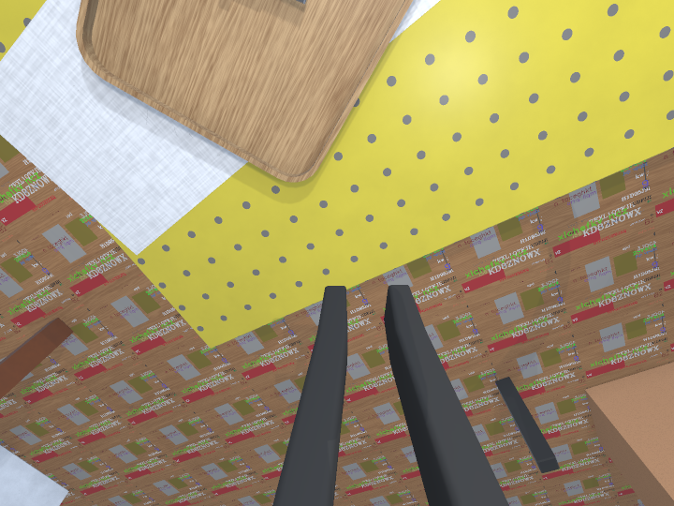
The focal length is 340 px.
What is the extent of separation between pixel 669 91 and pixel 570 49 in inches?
4.80

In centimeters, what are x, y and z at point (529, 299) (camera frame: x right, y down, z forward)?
(73.8, 17.8, 129.2)

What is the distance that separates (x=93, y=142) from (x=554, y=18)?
0.504 metres

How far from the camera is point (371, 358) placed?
1.433 m

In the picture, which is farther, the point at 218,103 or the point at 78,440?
the point at 78,440

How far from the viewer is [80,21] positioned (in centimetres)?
31.9

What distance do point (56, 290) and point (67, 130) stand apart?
1.236 metres

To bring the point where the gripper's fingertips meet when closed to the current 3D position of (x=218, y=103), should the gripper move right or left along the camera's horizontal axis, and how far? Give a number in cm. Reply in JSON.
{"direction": "left", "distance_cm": 13.7}

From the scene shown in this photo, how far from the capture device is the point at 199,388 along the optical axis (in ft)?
4.999

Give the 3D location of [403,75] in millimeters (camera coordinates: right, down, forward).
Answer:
(70, -185, 351)

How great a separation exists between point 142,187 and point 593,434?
2148 millimetres

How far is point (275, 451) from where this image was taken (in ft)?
5.637

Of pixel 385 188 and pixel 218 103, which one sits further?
pixel 385 188

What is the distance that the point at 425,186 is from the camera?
0.403 meters

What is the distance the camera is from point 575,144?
1.247ft

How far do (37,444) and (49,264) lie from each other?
3.738 feet

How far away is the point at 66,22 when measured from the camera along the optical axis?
0.333 metres

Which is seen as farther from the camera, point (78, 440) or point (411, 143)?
point (78, 440)

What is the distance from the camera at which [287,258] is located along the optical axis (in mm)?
448

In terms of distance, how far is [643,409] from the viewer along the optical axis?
4.374 ft

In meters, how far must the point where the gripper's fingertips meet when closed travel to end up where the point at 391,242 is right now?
0.324

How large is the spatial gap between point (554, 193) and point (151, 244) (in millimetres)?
510

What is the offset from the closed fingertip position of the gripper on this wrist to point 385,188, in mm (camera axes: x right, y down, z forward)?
(48, -95, 286)

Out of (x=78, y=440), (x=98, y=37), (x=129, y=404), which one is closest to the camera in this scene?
(x=98, y=37)

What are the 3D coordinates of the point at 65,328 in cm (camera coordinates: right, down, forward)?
(-109.3, 30.4, 135.8)

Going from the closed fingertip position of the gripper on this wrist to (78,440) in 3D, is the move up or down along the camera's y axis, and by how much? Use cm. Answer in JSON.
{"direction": "down", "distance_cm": 92.9}

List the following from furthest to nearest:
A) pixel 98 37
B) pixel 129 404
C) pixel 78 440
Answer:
pixel 78 440 → pixel 129 404 → pixel 98 37
